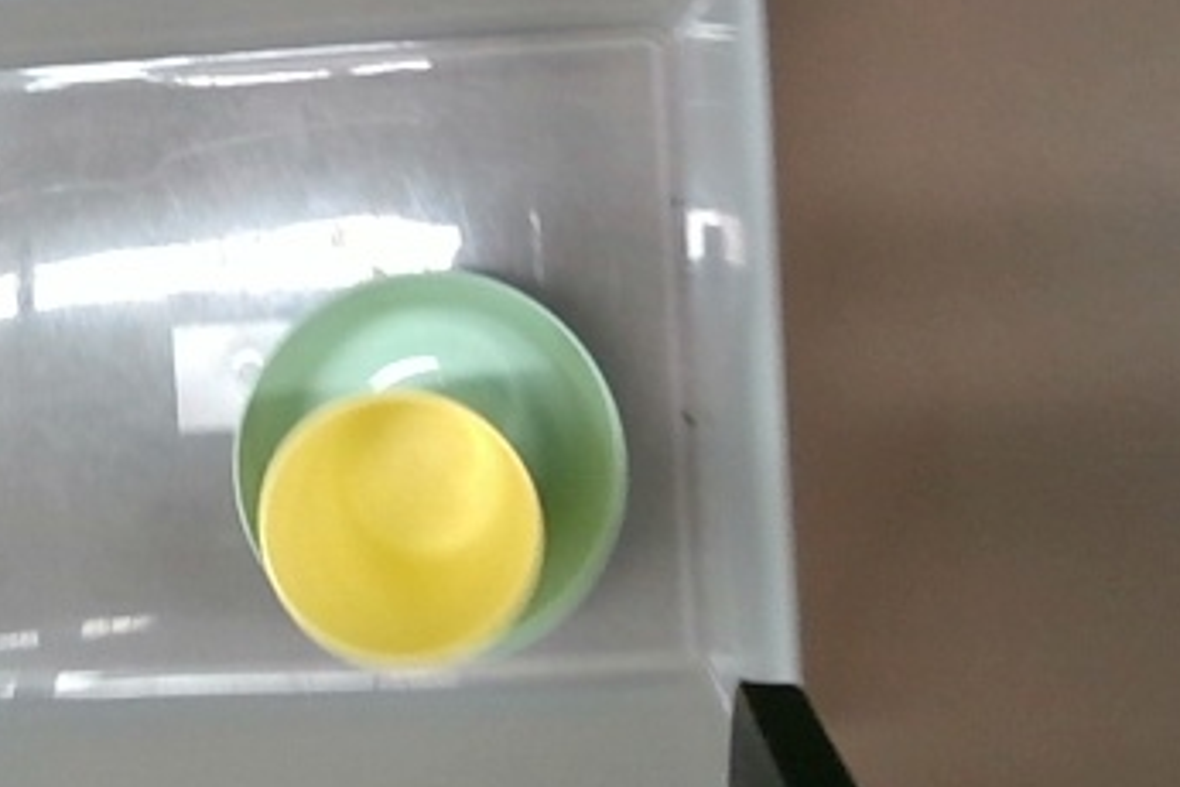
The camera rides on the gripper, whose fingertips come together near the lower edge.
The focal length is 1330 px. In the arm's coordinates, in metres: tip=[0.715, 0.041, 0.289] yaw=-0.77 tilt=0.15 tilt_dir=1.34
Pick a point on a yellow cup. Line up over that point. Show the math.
Yellow cup: pixel (401, 511)
Where the gripper would land: (444, 516)
Gap right in the picture ≈ -0.013 m
Gap up in the picture ≈ 0.002 m
Picture right, in the arm's axes = (cos(yaw), sin(yaw)) = (cos(-0.77), sin(-0.77)) = (0.718, -0.696)
Picture up, in the arm's axes = (-sin(yaw), cos(yaw)) = (0.696, 0.718)
Move = gap right * picture right + gap up * picture up = -0.013 * (0.718, -0.696) + 0.002 * (0.696, 0.718) = (-0.008, 0.010) m
Goal = tip + move = (0.715, 0.041) + (-0.008, 0.010) = (0.707, 0.051) m
Distance to move = sqrt((-0.008)^2 + 0.010^2) = 0.013 m
Already lined up (within 0.02 m)? 0.013 < 0.02, so yes
